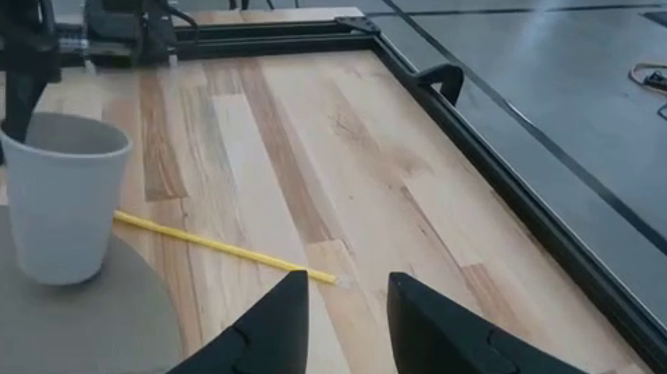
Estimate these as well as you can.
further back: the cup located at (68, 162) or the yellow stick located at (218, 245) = yellow stick
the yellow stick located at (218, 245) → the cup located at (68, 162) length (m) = 0.14
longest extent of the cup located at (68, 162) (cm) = 12
